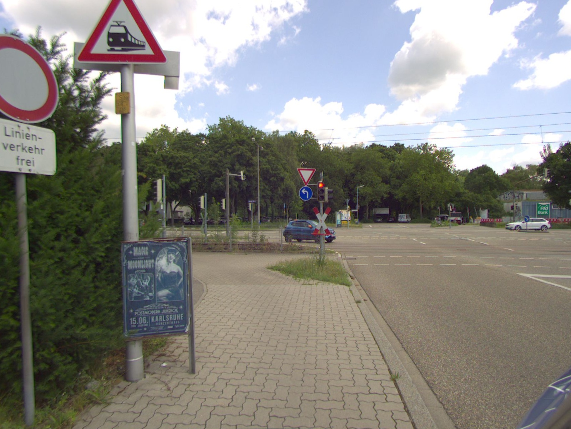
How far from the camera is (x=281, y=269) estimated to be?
1044cm

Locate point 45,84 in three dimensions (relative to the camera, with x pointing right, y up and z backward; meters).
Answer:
(-1.86, 0.96, -2.68)

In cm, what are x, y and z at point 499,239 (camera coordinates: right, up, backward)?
(1408, -158, -2378)

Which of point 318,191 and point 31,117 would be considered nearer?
point 31,117

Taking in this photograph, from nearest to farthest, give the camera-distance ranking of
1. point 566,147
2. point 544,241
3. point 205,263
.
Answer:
point 205,263
point 544,241
point 566,147

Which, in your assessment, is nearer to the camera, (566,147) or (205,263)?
(205,263)

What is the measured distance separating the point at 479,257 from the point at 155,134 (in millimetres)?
75137

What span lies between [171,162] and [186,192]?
11791mm

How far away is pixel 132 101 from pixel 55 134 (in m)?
0.74

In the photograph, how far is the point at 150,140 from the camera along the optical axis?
71.8 m

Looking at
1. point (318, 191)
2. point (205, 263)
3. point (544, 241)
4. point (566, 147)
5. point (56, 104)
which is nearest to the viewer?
point (56, 104)

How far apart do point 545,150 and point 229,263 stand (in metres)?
51.2

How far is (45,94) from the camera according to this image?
2.67 metres

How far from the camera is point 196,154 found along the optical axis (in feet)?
190

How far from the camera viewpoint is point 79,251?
302 centimetres

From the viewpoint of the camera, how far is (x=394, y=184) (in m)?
80.7

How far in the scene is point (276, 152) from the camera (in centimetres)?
5908

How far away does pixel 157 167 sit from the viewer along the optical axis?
5162cm

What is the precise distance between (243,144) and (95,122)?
5680 cm

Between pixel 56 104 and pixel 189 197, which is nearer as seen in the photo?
pixel 56 104

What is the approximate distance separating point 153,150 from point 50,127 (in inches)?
2552

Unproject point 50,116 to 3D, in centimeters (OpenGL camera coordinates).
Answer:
(-208, 83, -307)

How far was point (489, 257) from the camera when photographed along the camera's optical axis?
1400 centimetres
